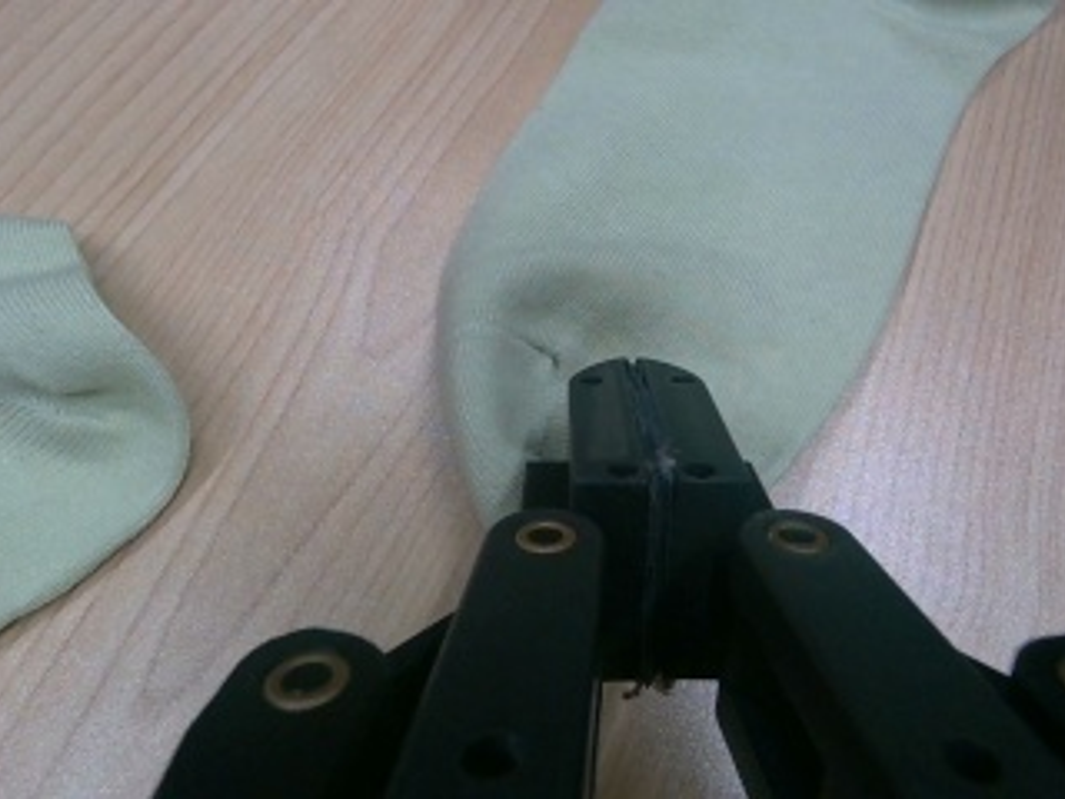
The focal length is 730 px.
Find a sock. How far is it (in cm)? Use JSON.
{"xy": [693, 224], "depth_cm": 13.2}
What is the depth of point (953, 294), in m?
0.13
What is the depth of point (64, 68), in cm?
15.1
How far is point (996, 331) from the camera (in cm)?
12.6
